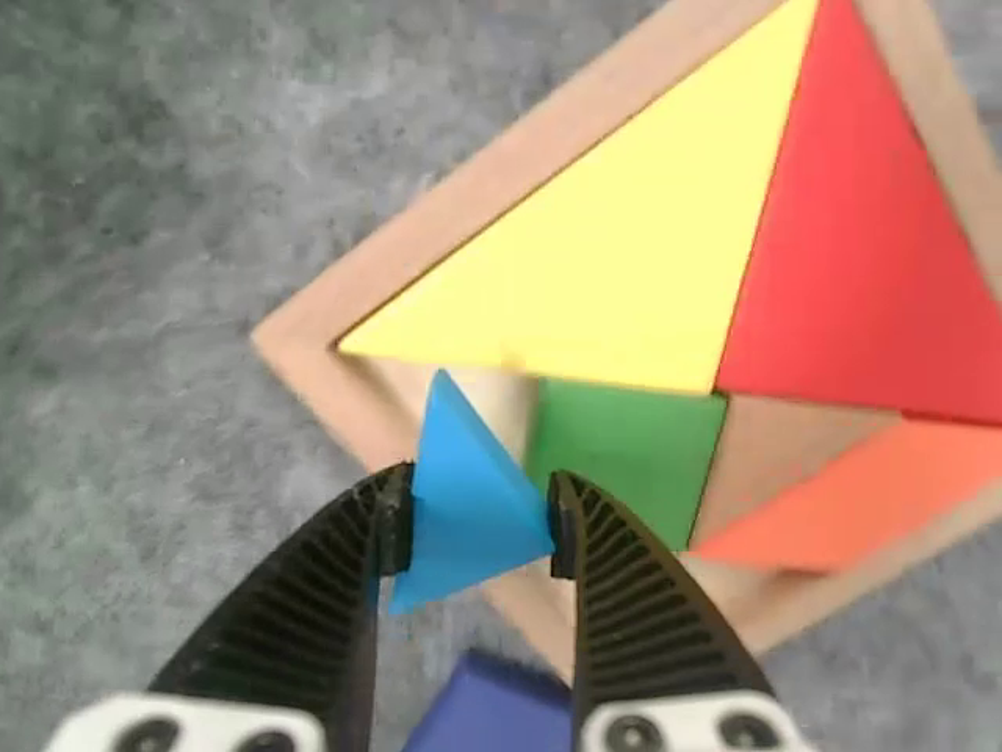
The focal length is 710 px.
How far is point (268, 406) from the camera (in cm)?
14.1
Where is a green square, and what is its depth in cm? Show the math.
Position in the image: (630, 455)
Endpoints: (530, 442), (709, 475)
Size in pixels = sqrt((709 - 530)^2 + (475 - 442)^2) = 182 px
Real size: about 3.6 cm
Distance = focal length * real size / size in pixels = 710 * 3.6 / 182 = 14.0 cm
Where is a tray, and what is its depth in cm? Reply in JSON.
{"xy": [312, 356], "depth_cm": 12.8}
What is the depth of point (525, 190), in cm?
11.9
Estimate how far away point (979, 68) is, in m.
0.124
